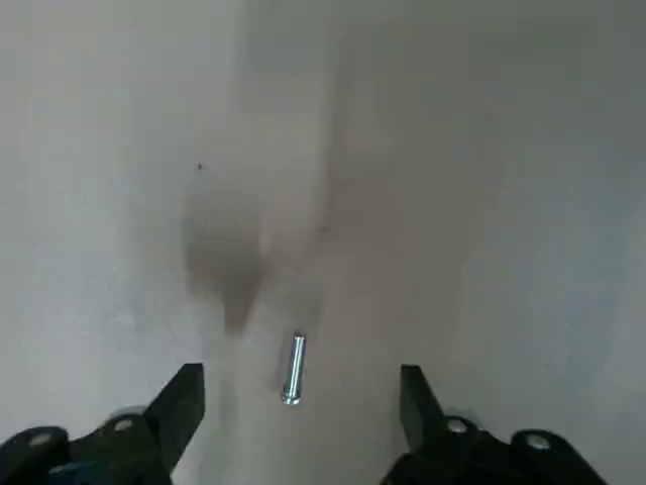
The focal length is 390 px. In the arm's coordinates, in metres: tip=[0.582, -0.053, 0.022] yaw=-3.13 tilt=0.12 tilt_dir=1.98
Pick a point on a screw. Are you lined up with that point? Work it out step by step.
Screw: pixel (292, 369)
Going straight down, the gripper lands at: (305, 344)
Gap right in the image ≈ -0.006 m
Gap up in the image ≈ -0.012 m
Image right, in the arm's axes = (cos(yaw), sin(yaw)) = (cos(-3.13), sin(-3.13)) = (-1.000, -0.012)
Image up, in the arm's axes = (-sin(yaw), cos(yaw)) = (0.012, -1.000)
Move = gap right · image right + gap up · image up = -0.006 · (-1.000, -0.012) + (-0.012) · (0.012, -1.000) = (0.006, 0.012) m
Target = tip + move = (0.582, -0.053) + (0.006, 0.012) = (0.588, -0.041) m
Length of the move = √(0.006² + 0.012²) = 0.013 m
Lined up (within 0.02 m)? 0.013 < 0.02, so yes
